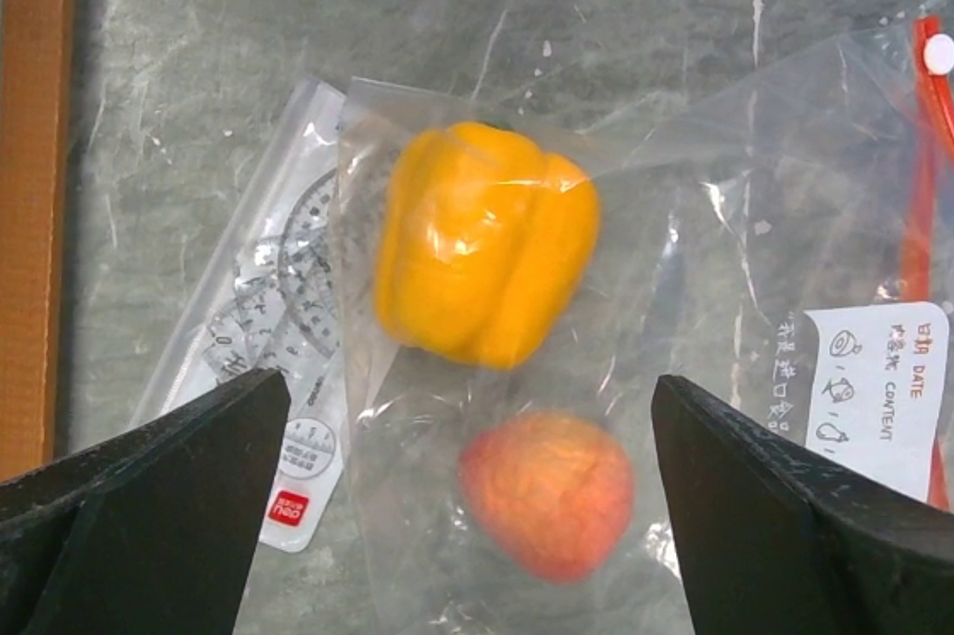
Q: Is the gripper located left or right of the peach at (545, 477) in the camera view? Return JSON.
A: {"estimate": "left"}
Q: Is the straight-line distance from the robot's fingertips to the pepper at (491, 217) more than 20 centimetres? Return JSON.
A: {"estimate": false}
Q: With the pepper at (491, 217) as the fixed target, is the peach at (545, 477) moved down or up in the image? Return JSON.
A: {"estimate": "up"}
